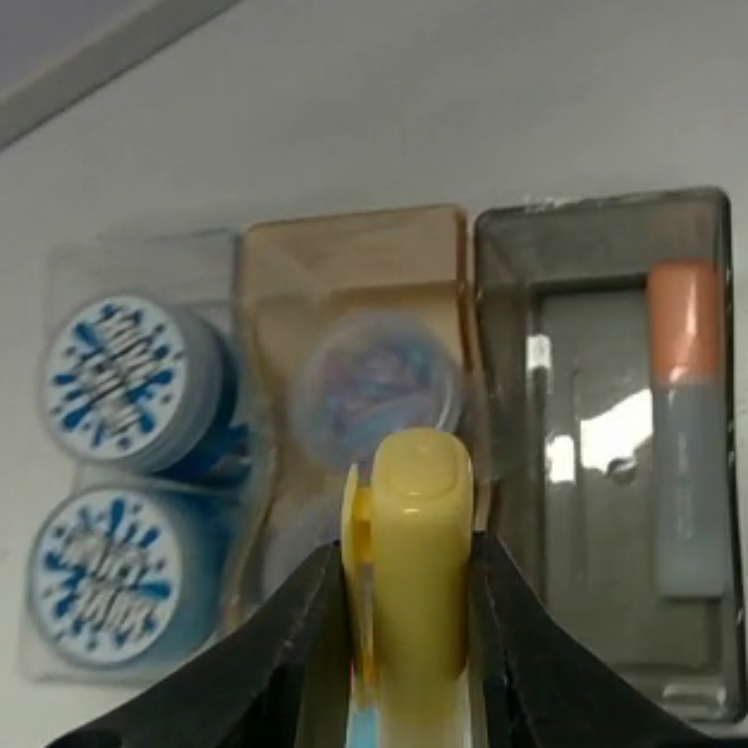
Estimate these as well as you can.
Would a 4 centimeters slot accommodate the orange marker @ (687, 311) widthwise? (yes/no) yes
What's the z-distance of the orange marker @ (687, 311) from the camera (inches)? 12.3
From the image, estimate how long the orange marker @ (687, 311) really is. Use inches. 4.4
